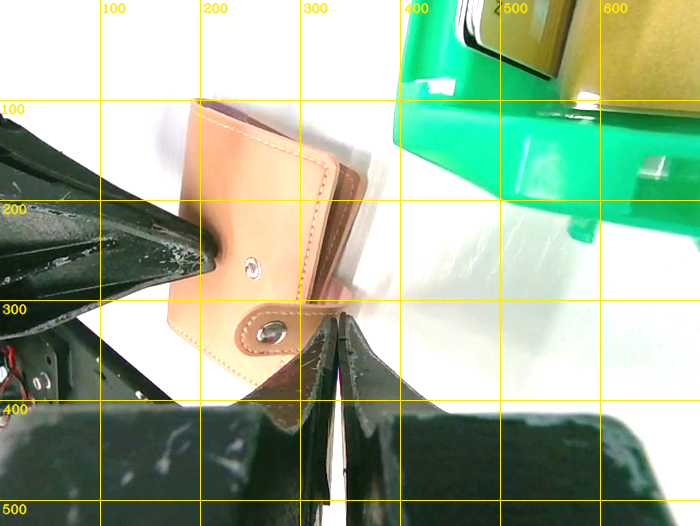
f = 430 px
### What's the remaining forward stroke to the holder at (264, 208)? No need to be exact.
about 4 centimetres

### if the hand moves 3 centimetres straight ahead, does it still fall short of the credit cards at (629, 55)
no

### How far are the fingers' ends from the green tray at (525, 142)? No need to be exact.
about 11 centimetres

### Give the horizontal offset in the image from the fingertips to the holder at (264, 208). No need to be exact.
left 3 centimetres

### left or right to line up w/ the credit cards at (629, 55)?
right

